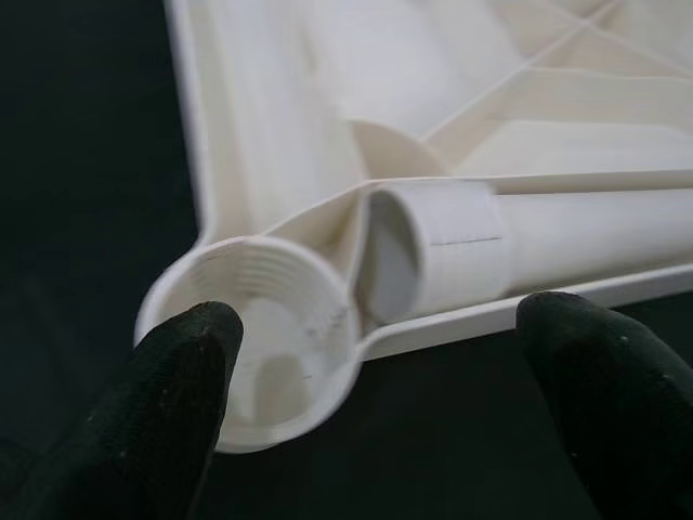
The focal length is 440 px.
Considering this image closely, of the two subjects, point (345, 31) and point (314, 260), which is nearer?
point (314, 260)

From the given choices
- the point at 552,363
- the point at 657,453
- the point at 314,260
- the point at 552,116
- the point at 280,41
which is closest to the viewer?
the point at 657,453

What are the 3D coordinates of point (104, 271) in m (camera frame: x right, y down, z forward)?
(-0.083, 0.004, 0.148)

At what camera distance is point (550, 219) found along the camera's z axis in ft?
0.593

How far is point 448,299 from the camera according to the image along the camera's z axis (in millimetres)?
138

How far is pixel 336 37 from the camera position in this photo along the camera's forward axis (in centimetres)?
23.4

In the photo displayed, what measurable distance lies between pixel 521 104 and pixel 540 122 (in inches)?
0.59

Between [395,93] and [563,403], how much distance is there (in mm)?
179

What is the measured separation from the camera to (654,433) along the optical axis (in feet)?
0.201

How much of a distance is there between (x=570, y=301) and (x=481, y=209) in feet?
0.246

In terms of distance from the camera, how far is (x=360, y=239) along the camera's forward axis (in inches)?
5.74

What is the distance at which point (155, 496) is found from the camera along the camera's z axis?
0.062 metres

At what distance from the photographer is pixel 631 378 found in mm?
66

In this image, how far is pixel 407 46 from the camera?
0.243 metres

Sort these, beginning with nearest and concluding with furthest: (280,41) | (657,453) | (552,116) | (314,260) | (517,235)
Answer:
1. (657,453)
2. (314,260)
3. (517,235)
4. (280,41)
5. (552,116)

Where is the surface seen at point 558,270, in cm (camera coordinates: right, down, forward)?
(8.0, 0.4, 16.9)

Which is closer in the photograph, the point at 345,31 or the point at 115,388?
the point at 115,388

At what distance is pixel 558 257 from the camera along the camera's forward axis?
169mm

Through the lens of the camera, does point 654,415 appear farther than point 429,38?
No

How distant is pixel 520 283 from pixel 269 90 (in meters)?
0.126

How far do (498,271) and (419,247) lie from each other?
0.030 m

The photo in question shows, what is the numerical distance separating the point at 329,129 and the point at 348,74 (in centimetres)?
5.4

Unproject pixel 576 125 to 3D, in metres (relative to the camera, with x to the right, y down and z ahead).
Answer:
(0.132, -0.079, 0.256)
